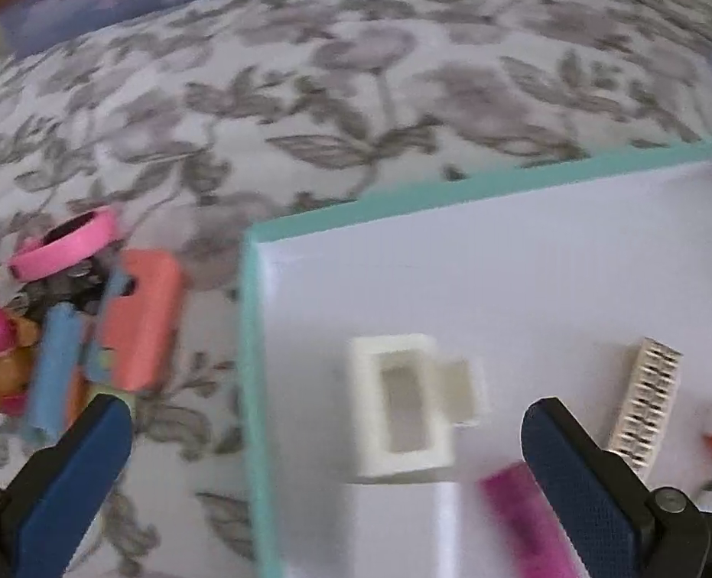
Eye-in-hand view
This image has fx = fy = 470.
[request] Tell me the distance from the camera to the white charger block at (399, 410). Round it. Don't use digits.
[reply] sixteen centimetres
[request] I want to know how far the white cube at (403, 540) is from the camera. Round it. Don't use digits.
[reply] fourteen centimetres
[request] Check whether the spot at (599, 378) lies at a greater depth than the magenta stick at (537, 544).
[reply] yes
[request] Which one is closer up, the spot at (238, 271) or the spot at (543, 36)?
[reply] the spot at (238, 271)
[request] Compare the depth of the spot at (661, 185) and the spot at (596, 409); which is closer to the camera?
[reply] the spot at (596, 409)
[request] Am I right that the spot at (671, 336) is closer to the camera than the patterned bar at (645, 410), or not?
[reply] no
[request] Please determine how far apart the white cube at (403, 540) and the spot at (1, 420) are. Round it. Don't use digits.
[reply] twenty-two centimetres
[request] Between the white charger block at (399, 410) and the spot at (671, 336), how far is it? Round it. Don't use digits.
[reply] thirteen centimetres
